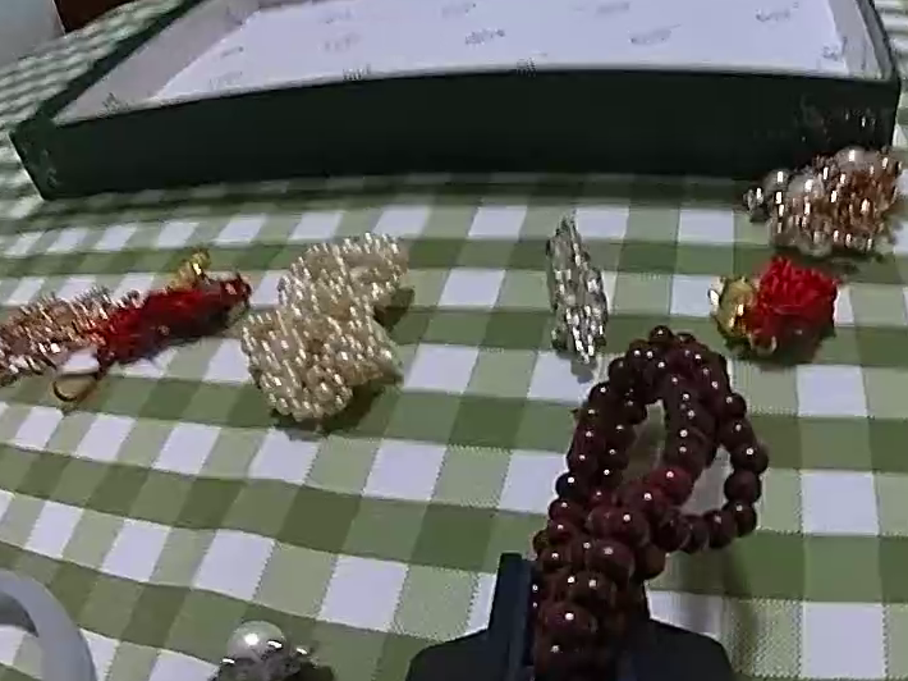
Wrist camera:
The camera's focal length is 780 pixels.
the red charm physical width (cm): 3
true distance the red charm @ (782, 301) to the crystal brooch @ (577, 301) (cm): 5
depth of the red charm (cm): 16
